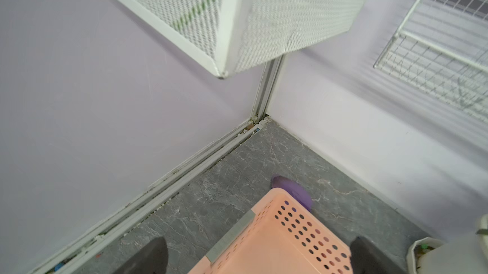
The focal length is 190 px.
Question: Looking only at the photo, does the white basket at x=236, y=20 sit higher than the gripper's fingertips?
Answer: Yes.

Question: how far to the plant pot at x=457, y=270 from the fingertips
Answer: About 0.394 m.

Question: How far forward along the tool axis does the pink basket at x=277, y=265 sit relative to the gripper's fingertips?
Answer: The pink basket at x=277, y=265: 0.125 m.

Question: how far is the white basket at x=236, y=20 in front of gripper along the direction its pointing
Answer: Approx. 0.036 m.

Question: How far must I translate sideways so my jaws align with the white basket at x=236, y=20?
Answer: About 0.008 m left, I think.

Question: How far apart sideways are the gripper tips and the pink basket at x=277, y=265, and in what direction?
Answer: 0.037 m right, approximately.

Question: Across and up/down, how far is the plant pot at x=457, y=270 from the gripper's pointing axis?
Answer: The gripper should go 0.313 m right and 0.211 m down.

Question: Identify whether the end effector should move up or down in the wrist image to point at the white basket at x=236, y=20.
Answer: The answer is up.

